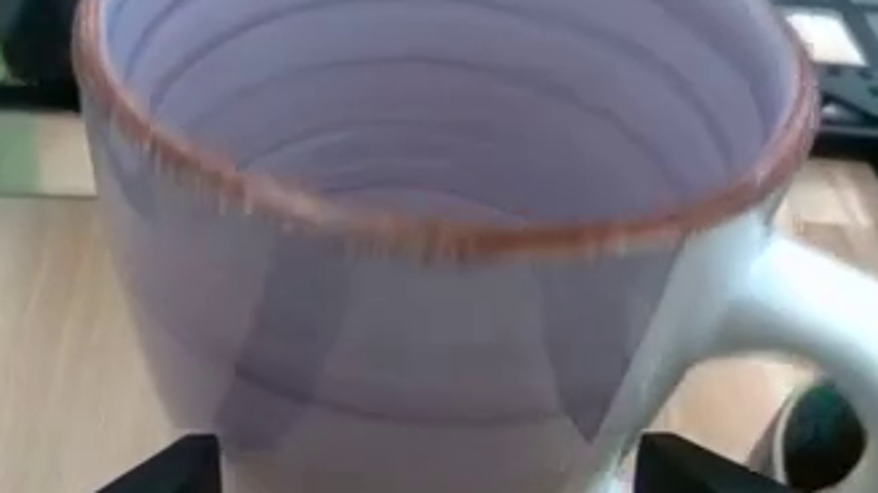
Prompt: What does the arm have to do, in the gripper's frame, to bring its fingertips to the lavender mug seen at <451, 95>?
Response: 0.004 metres right / 0.040 metres up / 0.052 metres forward

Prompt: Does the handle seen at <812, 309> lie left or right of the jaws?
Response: right

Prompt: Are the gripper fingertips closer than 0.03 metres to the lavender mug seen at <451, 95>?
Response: no

